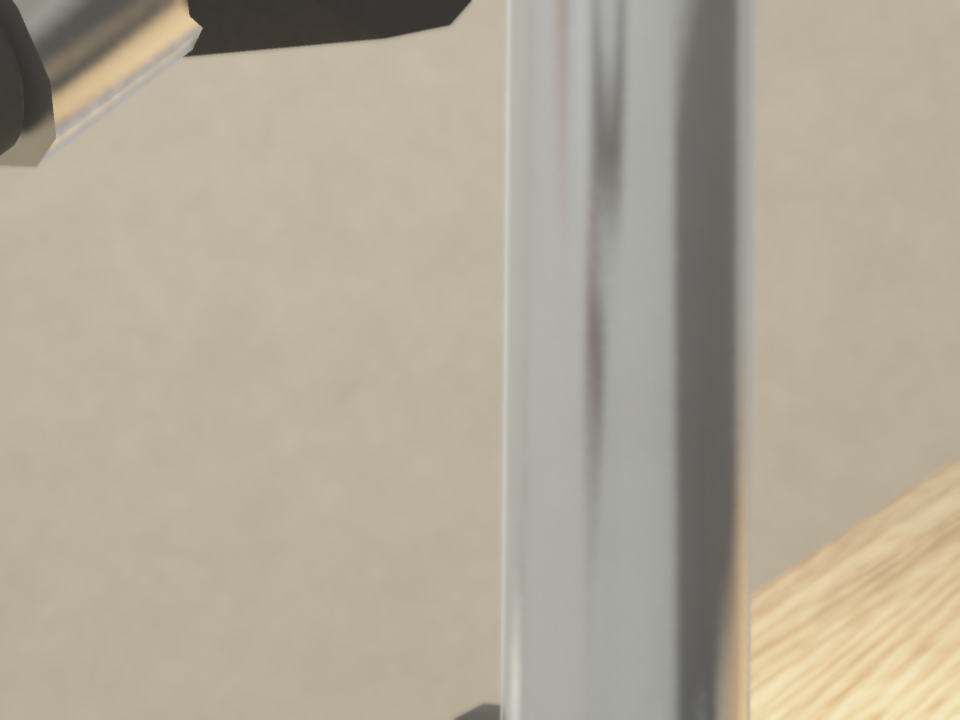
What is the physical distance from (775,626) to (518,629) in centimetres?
86.8

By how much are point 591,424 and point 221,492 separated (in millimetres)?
2186

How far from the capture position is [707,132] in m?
0.783

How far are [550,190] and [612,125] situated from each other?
25 mm

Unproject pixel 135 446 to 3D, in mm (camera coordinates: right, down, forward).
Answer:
(-350, 88, 2919)

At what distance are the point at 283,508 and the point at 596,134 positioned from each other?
219.6cm

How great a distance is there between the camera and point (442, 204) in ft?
9.602

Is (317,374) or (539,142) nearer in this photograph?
(539,142)

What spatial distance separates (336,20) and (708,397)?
0.277 meters

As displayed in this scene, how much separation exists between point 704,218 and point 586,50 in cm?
5.6

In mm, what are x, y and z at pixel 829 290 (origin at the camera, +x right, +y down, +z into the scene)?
(365, -73, 3001)

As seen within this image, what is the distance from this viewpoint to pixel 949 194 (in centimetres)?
300.4

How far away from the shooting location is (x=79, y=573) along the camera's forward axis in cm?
293.1

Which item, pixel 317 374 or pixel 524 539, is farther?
pixel 317 374

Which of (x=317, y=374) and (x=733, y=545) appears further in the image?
(x=317, y=374)

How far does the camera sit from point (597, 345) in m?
0.777

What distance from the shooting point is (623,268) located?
77.7 cm

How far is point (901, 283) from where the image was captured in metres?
3.011

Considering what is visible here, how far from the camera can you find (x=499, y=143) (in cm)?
292.6

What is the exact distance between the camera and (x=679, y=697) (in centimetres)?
77.7

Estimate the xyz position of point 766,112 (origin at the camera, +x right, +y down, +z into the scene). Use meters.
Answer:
(0.296, -0.255, 2.961)
